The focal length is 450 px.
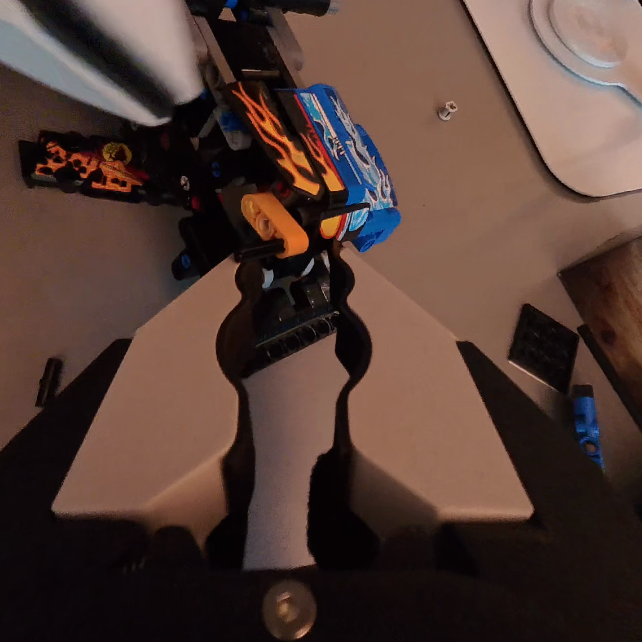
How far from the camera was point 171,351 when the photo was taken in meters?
0.089

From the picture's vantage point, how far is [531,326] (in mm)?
225

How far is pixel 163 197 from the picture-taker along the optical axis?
0.176 metres

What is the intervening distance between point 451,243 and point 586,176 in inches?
4.29

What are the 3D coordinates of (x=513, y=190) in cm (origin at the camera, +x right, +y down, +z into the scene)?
(10.3, -7.3, 25.0)

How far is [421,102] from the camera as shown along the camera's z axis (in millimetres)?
245

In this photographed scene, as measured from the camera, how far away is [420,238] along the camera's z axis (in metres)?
0.220

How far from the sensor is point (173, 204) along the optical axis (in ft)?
0.596

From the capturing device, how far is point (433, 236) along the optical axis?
0.223 metres

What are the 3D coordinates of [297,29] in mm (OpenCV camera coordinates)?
(-14, -156, 229)

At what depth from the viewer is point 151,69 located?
3.06 inches

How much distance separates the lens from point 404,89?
0.798 feet

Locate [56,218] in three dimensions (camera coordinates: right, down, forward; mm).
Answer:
(-102, -41, 165)
